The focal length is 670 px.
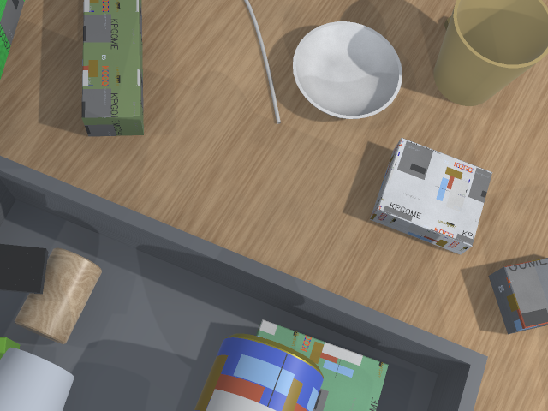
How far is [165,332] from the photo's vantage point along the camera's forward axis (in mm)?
538

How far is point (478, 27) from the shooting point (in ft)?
2.060

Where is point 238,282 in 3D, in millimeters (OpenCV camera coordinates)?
(-28, 60, 525)

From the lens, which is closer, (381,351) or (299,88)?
(381,351)

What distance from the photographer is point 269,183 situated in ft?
1.946

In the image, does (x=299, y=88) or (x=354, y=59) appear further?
(x=354, y=59)

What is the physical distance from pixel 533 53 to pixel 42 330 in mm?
465

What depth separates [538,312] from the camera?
0.543 meters

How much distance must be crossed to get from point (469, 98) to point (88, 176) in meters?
0.352

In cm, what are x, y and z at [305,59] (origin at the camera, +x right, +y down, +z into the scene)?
(2.9, -13.6, 62.6)

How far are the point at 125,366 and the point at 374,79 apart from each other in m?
0.342

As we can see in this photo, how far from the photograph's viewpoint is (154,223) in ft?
1.617

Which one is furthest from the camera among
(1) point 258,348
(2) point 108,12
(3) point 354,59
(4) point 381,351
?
(3) point 354,59

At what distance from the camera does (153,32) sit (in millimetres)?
633

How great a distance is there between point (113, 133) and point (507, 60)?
36.9cm

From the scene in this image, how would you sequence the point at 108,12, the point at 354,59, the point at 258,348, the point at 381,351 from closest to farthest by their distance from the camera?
the point at 258,348 → the point at 381,351 → the point at 108,12 → the point at 354,59

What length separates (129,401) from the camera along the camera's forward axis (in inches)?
20.40

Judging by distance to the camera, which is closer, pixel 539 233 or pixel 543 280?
pixel 543 280

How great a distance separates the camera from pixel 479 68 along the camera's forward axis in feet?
1.848

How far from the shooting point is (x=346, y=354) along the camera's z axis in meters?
0.508

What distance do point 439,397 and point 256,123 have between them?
282 mm

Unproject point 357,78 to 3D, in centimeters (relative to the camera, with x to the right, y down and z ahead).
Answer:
(7.9, -12.0, 63.4)

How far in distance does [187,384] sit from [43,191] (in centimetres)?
18.6
